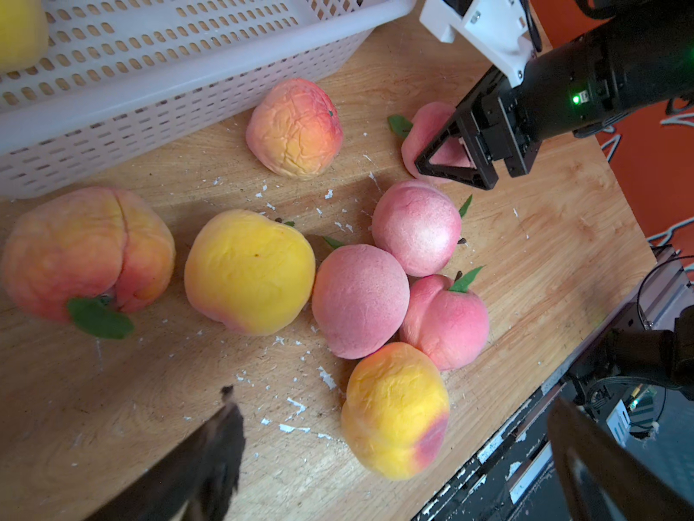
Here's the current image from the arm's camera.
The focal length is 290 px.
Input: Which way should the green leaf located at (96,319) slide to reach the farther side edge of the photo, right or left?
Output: right
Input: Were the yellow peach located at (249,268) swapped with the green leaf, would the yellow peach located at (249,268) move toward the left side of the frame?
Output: yes
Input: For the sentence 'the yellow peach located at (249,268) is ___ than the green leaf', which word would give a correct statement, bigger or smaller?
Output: bigger
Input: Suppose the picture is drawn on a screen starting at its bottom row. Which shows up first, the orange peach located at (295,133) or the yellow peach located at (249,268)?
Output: the yellow peach
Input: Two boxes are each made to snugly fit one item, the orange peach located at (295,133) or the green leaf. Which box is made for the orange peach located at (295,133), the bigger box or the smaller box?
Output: the bigger box
